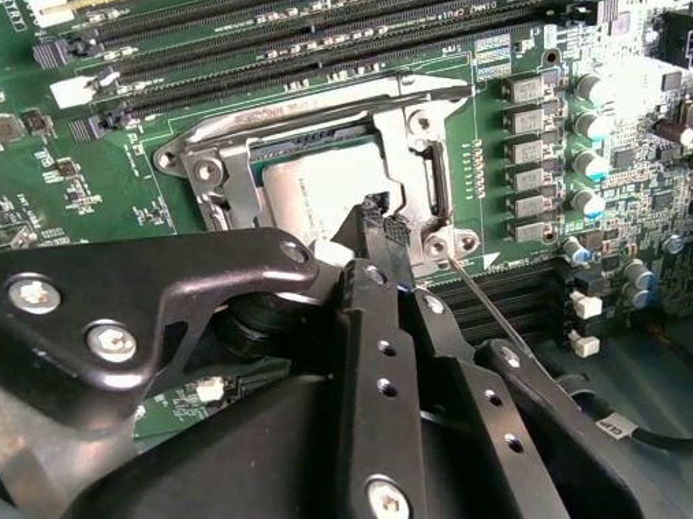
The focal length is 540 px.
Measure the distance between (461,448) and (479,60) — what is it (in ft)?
0.414

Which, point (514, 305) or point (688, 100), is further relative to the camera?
point (514, 305)

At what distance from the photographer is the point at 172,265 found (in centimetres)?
9.1

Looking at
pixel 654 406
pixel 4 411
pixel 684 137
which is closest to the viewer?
pixel 4 411

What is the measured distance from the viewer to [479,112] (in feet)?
0.585

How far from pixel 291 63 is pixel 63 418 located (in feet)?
0.409

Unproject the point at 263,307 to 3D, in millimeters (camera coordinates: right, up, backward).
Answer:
(-17, -10, -109)

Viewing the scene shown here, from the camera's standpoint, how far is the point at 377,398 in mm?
81

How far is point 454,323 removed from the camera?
0.401 feet

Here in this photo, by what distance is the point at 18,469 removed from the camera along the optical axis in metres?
0.065

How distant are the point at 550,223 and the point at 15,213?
18.8 cm

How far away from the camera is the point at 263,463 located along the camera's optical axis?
0.070 m

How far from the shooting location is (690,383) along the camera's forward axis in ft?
0.688

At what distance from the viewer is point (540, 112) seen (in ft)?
0.568

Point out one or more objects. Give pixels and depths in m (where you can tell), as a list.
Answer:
- cpu (306,187): 0.176 m
- thin locking lever (498,313)

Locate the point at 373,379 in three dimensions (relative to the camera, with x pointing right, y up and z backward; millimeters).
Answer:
(4, -19, -85)

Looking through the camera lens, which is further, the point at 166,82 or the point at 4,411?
the point at 166,82

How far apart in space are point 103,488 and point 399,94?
142 millimetres
